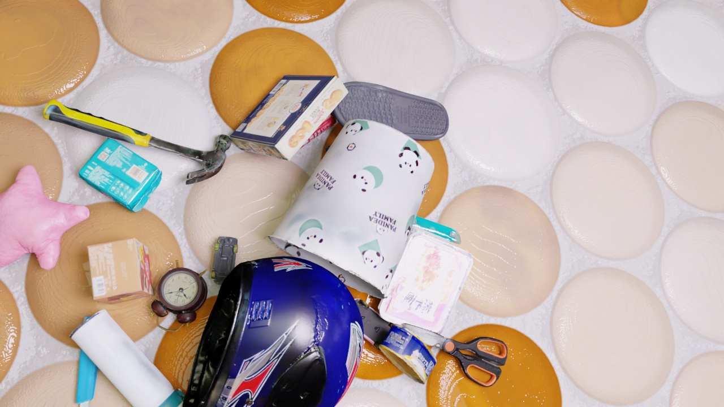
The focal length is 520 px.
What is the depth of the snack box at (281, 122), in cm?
98.8
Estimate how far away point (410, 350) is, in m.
0.897
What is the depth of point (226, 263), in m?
0.945
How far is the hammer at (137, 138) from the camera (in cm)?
96.1
